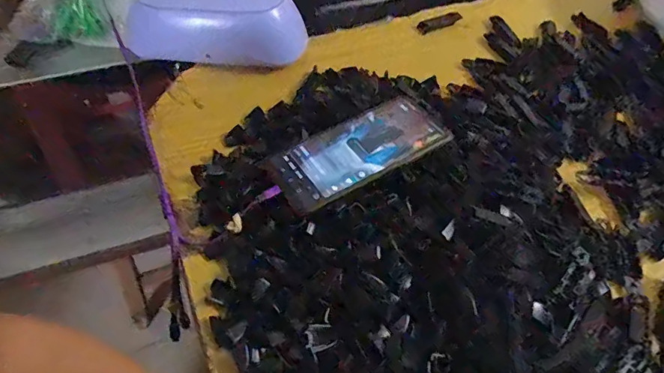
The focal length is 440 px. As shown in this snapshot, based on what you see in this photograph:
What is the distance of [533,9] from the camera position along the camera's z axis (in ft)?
2.011

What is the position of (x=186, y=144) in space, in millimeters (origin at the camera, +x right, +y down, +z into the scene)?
(-151, -43, 457)

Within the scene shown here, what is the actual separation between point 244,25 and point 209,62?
0.060 m

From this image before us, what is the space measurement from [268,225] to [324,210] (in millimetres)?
50

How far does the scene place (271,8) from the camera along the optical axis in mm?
495

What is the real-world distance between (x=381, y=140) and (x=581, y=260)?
198 millimetres

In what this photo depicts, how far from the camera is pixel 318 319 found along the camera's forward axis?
1.062ft

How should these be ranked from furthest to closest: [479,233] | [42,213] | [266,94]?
[42,213]
[266,94]
[479,233]

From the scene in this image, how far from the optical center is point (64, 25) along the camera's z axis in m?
0.526

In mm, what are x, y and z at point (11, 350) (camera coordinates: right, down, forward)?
(-195, 100, 268)

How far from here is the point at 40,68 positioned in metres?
0.506

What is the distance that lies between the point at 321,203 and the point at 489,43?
1.159 ft

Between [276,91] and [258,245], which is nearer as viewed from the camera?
[258,245]

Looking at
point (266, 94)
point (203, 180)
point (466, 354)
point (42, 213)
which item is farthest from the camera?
point (42, 213)

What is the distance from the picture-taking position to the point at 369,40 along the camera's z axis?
0.558m

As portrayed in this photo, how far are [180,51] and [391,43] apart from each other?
0.258 m

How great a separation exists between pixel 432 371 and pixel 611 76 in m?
0.430

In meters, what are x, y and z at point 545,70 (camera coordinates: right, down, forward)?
(0.259, -0.140, 0.532)

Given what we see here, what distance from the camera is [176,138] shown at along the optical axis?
1.505 feet

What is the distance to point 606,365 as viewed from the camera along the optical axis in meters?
0.318

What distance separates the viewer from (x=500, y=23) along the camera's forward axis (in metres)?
0.594

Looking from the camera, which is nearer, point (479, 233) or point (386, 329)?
point (386, 329)
